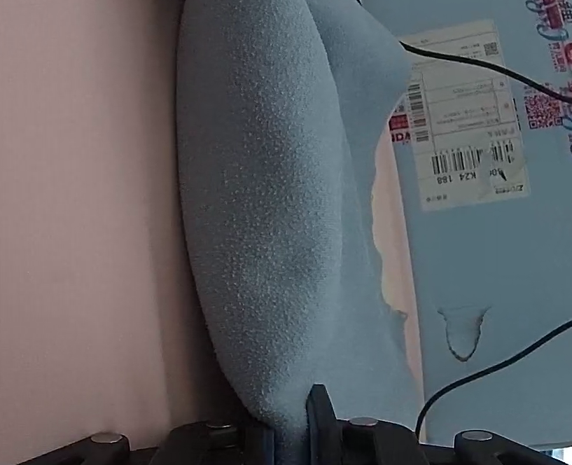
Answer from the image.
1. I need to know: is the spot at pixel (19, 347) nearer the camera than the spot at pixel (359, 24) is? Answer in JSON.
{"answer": true}
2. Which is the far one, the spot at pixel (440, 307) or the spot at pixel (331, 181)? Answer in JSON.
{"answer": "spot at pixel (440, 307)"}
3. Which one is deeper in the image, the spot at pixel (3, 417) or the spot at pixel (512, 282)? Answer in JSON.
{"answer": "spot at pixel (512, 282)"}
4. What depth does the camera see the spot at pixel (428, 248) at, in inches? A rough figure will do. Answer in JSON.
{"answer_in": 13}
